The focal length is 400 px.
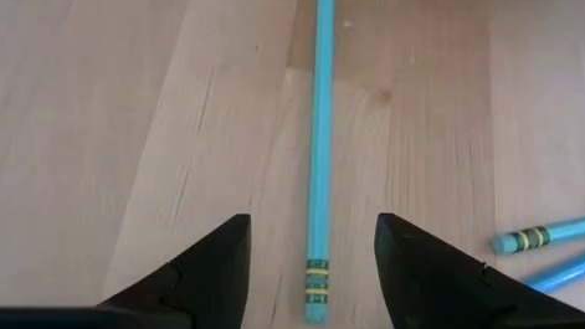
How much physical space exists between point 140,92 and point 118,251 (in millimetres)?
63

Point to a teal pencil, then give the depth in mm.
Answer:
(318,147), 161 mm

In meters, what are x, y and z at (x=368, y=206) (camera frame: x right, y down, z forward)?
(0.029, 0.016, 0.157)

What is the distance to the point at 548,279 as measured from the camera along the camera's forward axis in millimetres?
155

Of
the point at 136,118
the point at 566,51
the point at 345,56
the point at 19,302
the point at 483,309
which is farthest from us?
the point at 566,51

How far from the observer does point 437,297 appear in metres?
0.074

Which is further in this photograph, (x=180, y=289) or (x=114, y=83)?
(x=114, y=83)

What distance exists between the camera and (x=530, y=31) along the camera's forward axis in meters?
0.202

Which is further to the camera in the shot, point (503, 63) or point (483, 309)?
point (503, 63)

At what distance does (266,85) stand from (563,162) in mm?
133

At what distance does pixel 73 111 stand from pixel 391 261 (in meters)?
0.129

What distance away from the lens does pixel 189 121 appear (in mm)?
157

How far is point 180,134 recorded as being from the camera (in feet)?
0.508

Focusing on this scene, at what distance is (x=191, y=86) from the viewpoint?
16.3cm

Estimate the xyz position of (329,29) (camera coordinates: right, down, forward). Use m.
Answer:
(0.017, -0.061, 0.182)

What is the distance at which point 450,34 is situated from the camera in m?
0.193

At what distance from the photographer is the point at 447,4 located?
19.9 cm

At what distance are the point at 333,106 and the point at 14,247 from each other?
0.129 m
